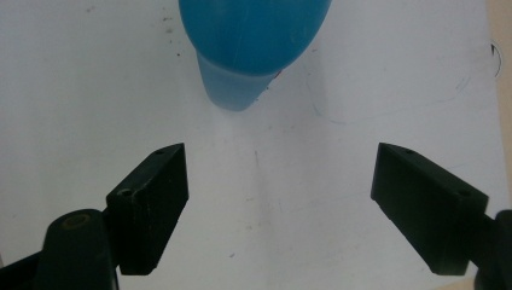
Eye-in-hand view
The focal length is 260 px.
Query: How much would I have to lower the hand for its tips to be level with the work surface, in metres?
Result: 0.136m
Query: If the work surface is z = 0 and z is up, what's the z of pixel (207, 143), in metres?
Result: 0.000m
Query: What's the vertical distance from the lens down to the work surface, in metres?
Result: 0.246m
